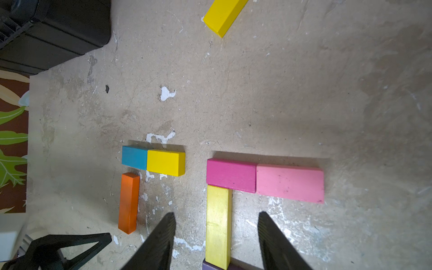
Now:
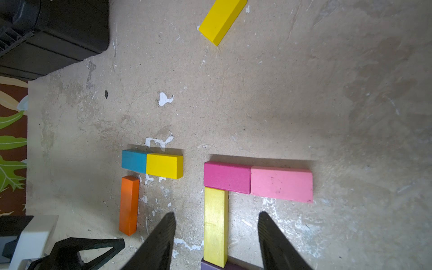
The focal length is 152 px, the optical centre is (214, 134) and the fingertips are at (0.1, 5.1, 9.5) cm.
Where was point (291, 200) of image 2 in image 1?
[299, 200]
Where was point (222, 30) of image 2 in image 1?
[227, 20]
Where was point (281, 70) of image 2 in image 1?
[290, 62]
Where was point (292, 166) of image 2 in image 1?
[301, 164]
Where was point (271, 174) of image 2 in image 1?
[278, 172]
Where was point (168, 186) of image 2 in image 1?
[169, 184]
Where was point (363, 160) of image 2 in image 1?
[379, 158]
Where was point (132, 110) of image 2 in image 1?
[133, 105]
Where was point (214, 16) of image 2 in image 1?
[220, 5]
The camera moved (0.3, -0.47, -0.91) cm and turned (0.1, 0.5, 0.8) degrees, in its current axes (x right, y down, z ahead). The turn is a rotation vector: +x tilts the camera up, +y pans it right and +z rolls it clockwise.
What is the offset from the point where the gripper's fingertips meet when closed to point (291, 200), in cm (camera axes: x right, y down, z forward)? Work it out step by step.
In image 1: (299, 200)
Lens distortion: small
Without the rotation = (299, 200) rotated by (-0.1, -0.5, -0.8) degrees = (298, 199)
Shift in x = 298 - 291 = 7 px, too small to triangulate
Depth by eye: about 15.6 cm
Right of the camera: about 7.9 cm
Down from the camera: about 6.3 cm
From the fingertips = (right, down, depth) - fingertips = (7.9, 6.3, 15.6) - (0.1, 5.1, 9.5) = (7.8, 1.2, 6.1) cm
Between the fingers? no
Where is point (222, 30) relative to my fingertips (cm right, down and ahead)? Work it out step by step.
In image 1: (227, 20)
Lens distortion: small, but non-square pixels can throw off triangulation
Depth by eye: about 19.2 cm
Right of the camera: about 0.9 cm
Down from the camera: about -12.2 cm
From the fingertips = (right, down, depth) - fingertips = (0.9, -12.2, 19.2) - (0.1, 5.1, 9.5) = (0.8, -17.3, 9.7) cm
Between the fingers? no
